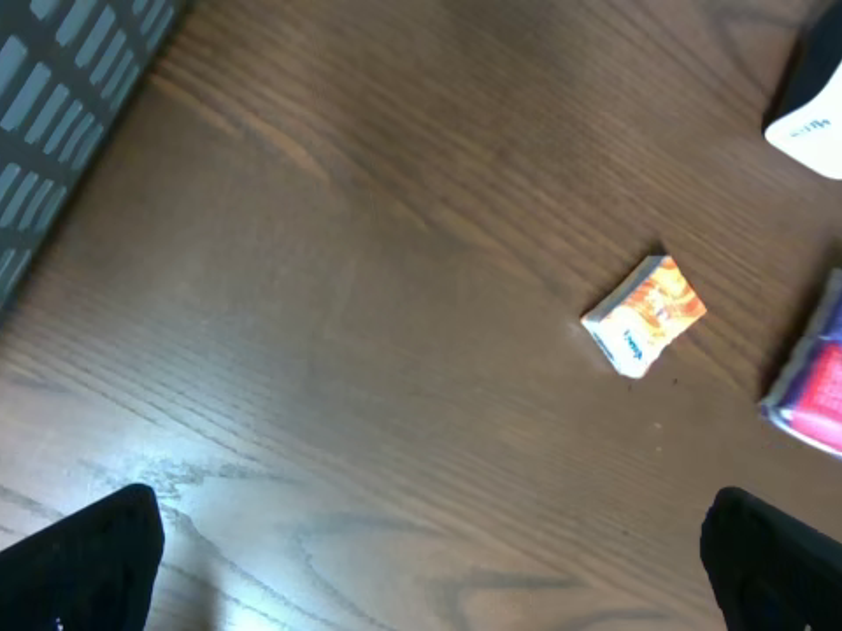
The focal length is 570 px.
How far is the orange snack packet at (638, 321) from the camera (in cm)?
38.7
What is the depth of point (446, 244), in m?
0.384
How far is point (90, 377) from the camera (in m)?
0.337
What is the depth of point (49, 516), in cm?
33.4
